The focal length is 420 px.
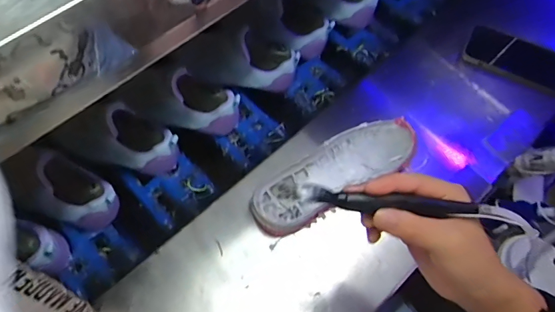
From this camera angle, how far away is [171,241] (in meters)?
0.548

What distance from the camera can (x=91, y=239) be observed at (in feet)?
1.910

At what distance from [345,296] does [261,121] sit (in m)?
0.299

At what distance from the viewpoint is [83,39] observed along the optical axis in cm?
67.6

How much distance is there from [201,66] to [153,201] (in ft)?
0.710

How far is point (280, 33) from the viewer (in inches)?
27.00

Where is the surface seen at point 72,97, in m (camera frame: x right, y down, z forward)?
(-0.348, -0.100, 0.718)

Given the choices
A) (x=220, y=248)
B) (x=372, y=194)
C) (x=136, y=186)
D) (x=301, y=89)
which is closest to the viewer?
(x=372, y=194)

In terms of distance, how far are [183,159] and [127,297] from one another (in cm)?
21.5

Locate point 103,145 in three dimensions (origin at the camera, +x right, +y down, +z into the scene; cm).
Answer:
(-24.8, -1.6, 60.5)

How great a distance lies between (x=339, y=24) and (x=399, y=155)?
11.32 inches

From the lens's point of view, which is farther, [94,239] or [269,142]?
[269,142]

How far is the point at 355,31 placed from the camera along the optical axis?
2.434 ft

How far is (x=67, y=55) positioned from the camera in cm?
67.0

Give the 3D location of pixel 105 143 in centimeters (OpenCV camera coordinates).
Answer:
(-24.5, -1.9, 60.4)

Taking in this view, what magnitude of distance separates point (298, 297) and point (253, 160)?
0.220 m

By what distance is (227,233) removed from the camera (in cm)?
55.3

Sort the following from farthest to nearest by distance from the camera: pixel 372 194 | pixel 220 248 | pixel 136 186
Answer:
pixel 136 186
pixel 220 248
pixel 372 194

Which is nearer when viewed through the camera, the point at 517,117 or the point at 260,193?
the point at 260,193

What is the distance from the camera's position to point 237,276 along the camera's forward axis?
52.9 centimetres

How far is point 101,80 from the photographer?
0.738m

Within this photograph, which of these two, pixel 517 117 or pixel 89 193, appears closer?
pixel 89 193

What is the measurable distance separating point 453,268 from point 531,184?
1.377 feet
